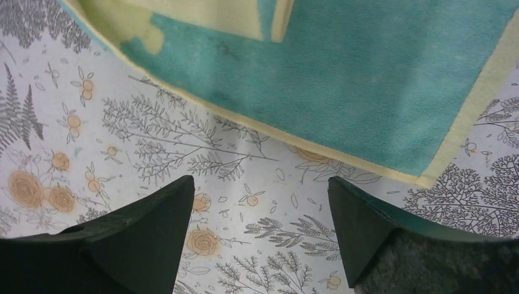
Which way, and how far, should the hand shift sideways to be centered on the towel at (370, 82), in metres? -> 0.076 to the right
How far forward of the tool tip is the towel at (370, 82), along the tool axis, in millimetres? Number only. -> 72
